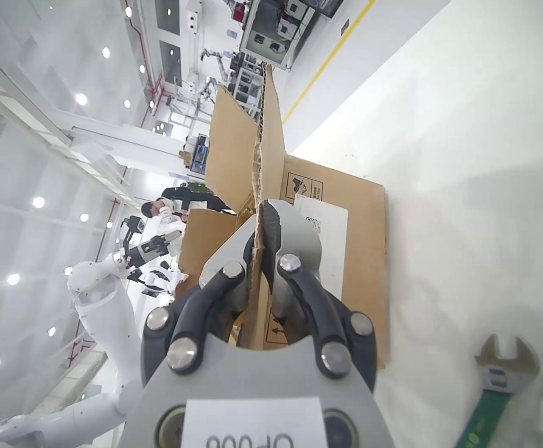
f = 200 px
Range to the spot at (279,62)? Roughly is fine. about 3.3 m
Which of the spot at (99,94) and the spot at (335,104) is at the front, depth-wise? the spot at (335,104)
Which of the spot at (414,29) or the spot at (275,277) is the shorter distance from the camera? the spot at (275,277)
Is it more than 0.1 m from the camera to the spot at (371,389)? no
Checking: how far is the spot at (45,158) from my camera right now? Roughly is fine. about 4.0 m
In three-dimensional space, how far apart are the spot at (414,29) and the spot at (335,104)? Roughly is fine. about 0.7 m
